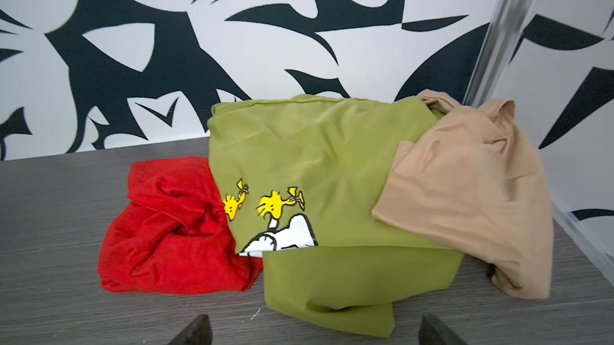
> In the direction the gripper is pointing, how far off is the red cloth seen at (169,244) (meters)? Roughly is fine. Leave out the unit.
0.13
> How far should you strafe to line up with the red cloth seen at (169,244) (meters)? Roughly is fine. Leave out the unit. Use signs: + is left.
0.15
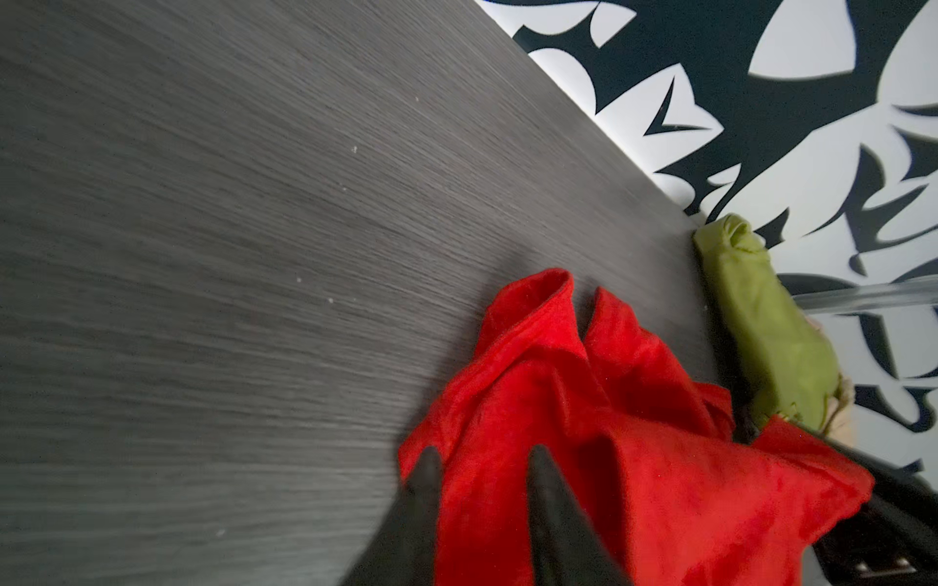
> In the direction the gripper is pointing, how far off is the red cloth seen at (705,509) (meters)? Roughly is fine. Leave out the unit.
0.03
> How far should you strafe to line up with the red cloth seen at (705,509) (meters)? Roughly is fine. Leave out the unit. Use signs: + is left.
-0.10
